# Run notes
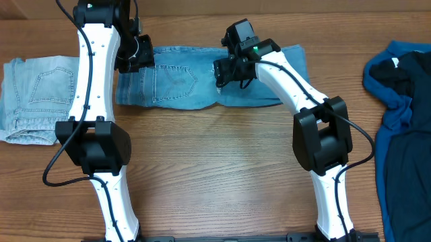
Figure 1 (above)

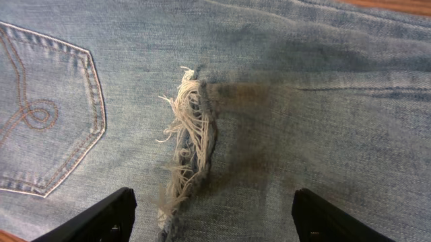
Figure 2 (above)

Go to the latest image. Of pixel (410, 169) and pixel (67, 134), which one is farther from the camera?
Pixel (67, 134).
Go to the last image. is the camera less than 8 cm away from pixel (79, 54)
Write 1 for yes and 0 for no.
0
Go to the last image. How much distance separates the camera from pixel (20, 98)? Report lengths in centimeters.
About 17.2 cm.
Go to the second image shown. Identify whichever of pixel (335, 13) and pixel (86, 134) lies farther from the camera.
Pixel (86, 134).
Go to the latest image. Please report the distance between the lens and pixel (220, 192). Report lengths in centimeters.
About 13.0 cm.
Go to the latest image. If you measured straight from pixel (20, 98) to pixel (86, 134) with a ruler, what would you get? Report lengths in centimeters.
About 7.1 cm.
